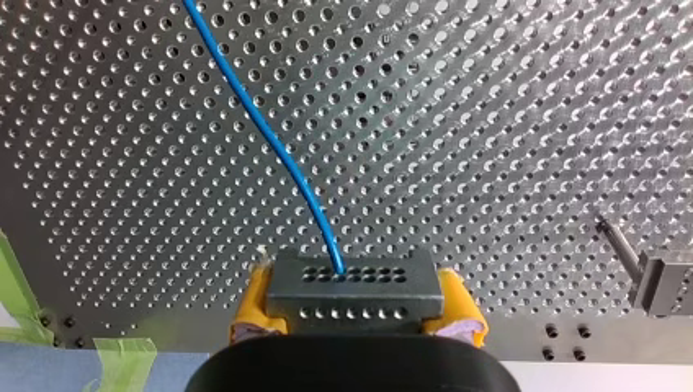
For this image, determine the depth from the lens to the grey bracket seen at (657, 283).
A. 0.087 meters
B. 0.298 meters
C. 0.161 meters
B
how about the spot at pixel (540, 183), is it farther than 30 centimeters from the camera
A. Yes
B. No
A
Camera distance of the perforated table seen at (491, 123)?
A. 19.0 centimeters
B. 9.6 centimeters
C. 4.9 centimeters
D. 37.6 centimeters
D
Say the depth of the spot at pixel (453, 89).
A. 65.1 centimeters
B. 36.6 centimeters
B
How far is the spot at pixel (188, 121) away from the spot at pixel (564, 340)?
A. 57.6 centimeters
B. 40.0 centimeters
B
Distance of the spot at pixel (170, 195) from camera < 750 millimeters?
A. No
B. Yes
B
